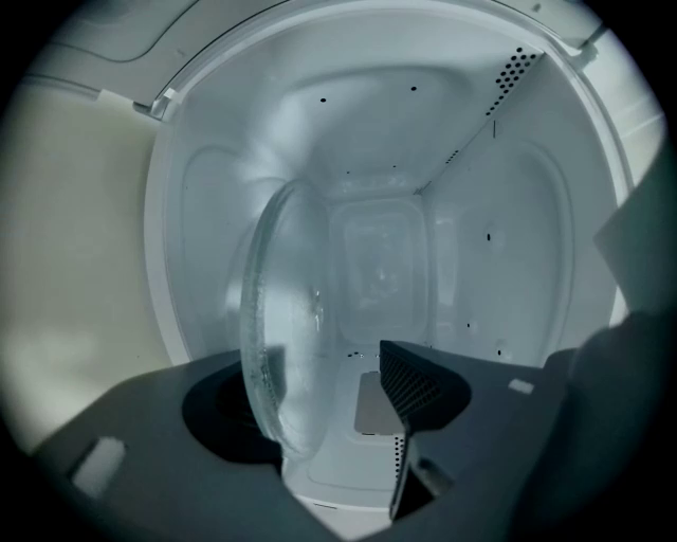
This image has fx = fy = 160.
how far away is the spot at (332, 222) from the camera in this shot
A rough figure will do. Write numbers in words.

two hundred seventy-six millimetres

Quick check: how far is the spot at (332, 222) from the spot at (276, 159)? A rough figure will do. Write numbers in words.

one hundred sixty-six millimetres

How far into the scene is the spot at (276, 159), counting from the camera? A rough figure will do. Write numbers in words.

one hundred sixteen millimetres

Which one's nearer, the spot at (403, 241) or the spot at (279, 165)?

the spot at (279, 165)

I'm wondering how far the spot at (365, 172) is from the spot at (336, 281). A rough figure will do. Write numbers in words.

one hundred eighty-three millimetres

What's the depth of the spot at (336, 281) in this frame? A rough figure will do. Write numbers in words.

two hundred eighty-six millimetres

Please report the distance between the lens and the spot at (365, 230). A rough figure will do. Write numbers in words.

two hundred seventy-two millimetres

